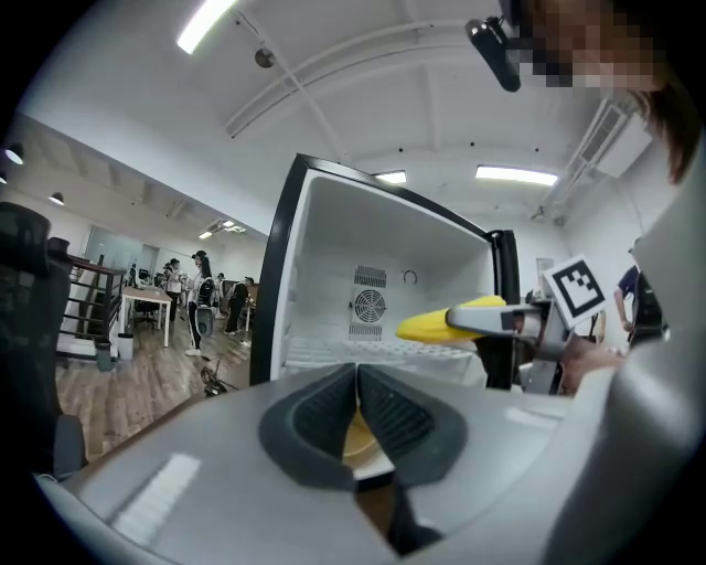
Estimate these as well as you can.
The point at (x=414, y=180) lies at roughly 2644 millimeters from the camera.
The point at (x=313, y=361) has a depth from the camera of 205 millimeters.
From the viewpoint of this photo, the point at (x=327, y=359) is 219 millimeters away.
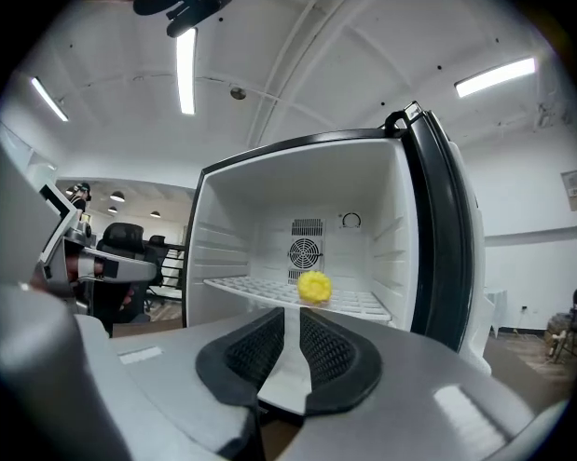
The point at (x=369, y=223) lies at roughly 322 millimeters from the camera.
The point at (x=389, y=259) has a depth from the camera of 184 millimeters.
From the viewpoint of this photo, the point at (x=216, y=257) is 321 millimeters away.
